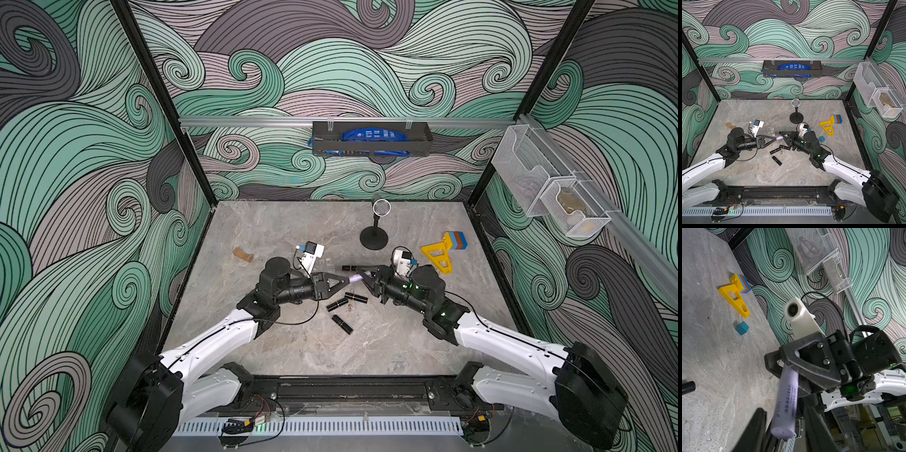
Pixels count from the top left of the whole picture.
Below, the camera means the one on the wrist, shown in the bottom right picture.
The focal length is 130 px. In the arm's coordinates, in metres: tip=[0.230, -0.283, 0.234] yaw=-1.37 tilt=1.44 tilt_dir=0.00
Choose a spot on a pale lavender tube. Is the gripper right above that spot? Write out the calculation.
Pale lavender tube: pixel (787, 394)
Where the gripper would land: (785, 413)
Gap right in the image ≈ -0.006 m
Gap up in the image ≈ 0.008 m
Image right, in the arm's axes = (cos(yaw), sin(yaw)) = (cos(-1.37), sin(-1.37)) = (0.199, -0.980)
Image up, in the arm's axes = (-sin(yaw), cos(yaw)) = (0.980, 0.199)
Move = gap right × image right + gap up × image up = -0.006 × (0.199, -0.980) + 0.008 × (0.980, 0.199) = (0.007, 0.007) m
Goal = tip + move = (0.230, -0.283) + (0.007, 0.007) = (0.237, -0.276) m
Distance to move = √(0.007² + 0.007²) = 0.010 m
Lined up (within 0.02 m)? 0.010 < 0.02, so yes
